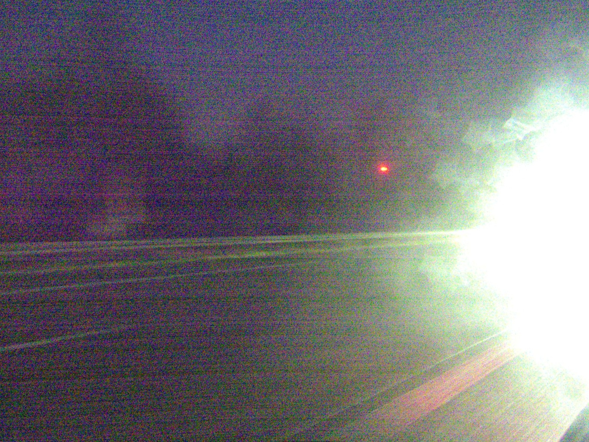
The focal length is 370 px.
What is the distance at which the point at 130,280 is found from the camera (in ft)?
28.6

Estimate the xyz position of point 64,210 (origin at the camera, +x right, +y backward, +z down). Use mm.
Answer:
(-11388, -18682, -509)

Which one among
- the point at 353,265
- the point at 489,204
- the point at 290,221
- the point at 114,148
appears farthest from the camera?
the point at 489,204

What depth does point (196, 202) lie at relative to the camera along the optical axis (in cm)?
2089

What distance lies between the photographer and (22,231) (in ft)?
54.3

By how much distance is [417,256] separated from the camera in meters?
13.9

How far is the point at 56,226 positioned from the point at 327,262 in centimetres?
1320

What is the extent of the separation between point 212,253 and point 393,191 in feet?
79.7

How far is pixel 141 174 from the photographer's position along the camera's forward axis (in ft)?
71.1

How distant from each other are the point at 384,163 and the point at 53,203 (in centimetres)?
2817

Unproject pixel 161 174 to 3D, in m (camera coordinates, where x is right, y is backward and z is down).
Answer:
(-7.36, -20.67, -2.47)

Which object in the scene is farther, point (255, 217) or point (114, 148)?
point (255, 217)

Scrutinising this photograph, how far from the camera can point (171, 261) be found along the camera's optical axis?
40.8 feet

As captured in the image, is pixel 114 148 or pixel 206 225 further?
pixel 206 225

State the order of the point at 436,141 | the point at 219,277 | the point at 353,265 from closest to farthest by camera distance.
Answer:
1. the point at 219,277
2. the point at 353,265
3. the point at 436,141

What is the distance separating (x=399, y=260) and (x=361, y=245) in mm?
6189

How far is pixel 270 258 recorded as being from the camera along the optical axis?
1324 centimetres

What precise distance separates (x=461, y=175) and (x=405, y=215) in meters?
23.6

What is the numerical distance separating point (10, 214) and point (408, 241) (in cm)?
1906

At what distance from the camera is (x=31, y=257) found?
42.4 ft

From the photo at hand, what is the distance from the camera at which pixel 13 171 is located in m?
15.9

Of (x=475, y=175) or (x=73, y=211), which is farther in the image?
(x=475, y=175)

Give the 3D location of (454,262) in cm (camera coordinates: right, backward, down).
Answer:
(537, -1201, 134)
